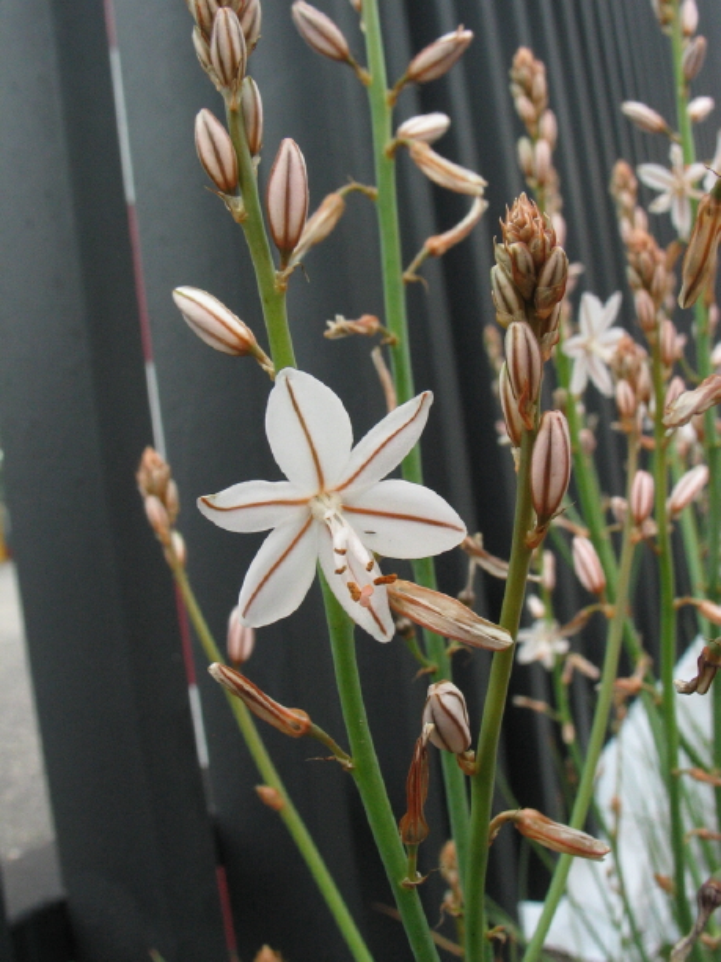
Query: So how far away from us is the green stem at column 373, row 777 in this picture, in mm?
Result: About 101 mm
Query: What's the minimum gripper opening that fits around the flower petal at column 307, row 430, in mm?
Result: About 7 mm
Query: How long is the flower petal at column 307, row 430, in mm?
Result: About 11 mm
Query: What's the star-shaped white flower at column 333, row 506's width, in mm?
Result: About 23 mm
